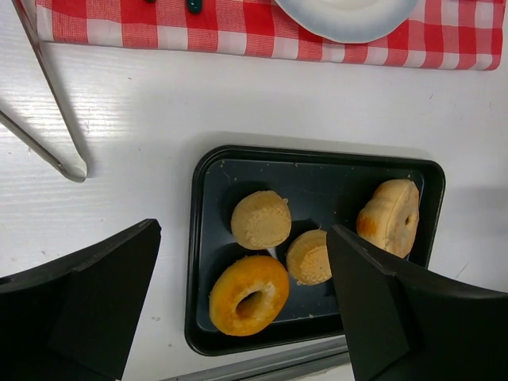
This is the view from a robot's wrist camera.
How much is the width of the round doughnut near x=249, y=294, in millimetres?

About 96 millimetres across.

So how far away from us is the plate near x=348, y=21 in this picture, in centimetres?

30.0 centimetres, roughly.

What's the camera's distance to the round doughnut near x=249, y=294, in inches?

The round doughnut near x=249, y=294 sits about 13.4 inches away.

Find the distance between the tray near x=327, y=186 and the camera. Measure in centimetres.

It's about 38.0 centimetres away.

